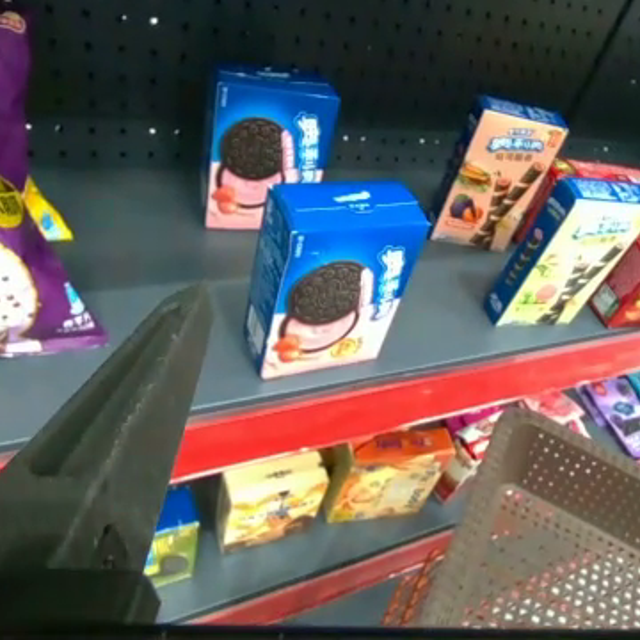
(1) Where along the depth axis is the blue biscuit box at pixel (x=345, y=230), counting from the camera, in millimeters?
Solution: It's about 355 mm away.
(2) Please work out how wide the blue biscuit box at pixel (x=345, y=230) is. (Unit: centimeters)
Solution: Approximately 10.9 cm.
